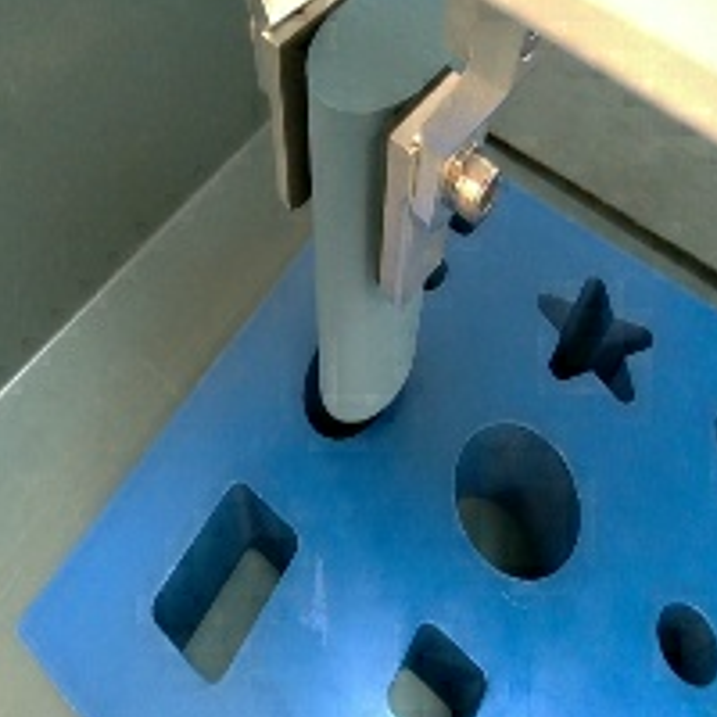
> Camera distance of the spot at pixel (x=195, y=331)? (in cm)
About 27.5 centimeters from the camera.
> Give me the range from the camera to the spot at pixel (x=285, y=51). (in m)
Estimated at 0.123 meters.
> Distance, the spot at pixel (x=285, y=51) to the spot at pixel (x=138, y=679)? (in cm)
Straight line: 13.7 centimeters.
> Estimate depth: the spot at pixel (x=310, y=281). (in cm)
Close to 23.0 centimeters.
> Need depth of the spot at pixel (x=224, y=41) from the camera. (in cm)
Maybe 29.5 centimeters.
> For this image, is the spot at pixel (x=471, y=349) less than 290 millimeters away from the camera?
Yes.
